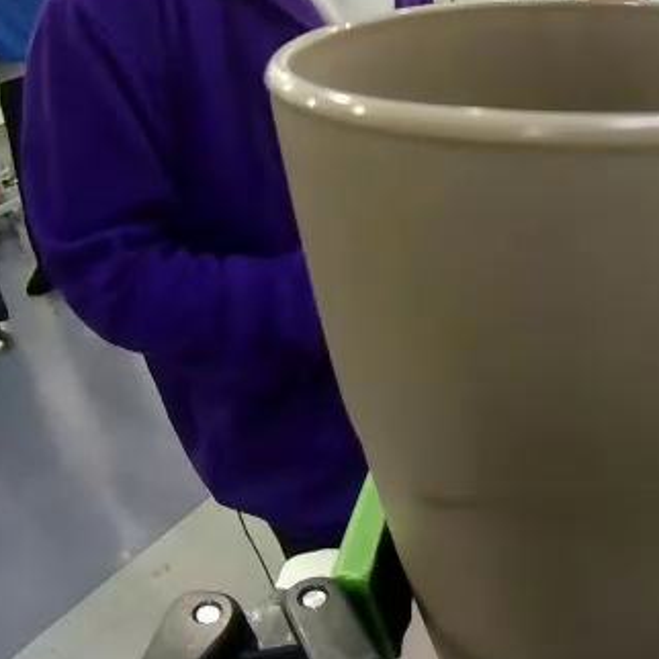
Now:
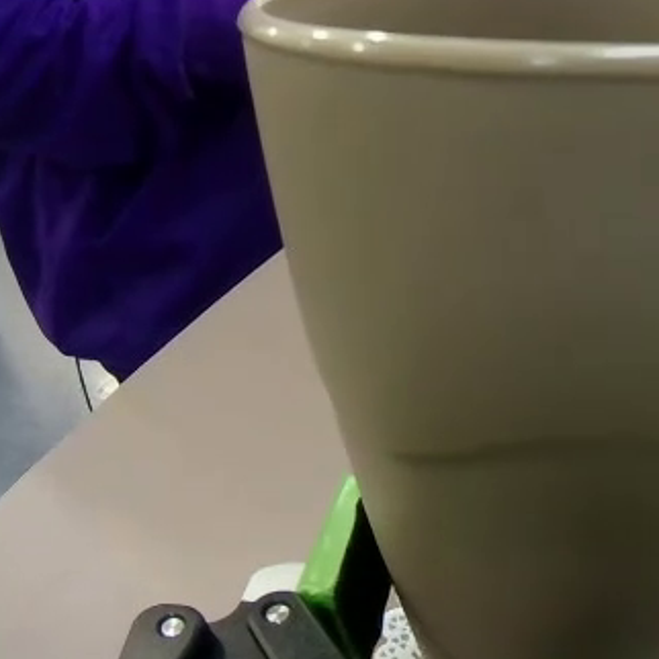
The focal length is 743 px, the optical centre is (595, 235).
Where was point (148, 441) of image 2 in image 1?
out of view
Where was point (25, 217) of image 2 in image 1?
[186, 402]
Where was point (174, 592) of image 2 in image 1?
out of view
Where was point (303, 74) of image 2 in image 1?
on the gripper
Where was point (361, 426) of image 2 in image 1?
on the gripper
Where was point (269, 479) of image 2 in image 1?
out of view
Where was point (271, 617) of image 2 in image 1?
on the gripper
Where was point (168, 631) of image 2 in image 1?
on the gripper
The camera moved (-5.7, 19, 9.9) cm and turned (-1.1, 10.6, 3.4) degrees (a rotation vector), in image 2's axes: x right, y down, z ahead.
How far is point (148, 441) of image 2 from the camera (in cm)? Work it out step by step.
Same point in image 1: out of view, so can't triangulate
Depth by eye ≈ 22.6 cm
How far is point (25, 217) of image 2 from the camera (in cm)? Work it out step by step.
Same point in image 1: (186, 402)
Lens distortion: too large to triangulate
Depth by eye ≈ 45.2 cm
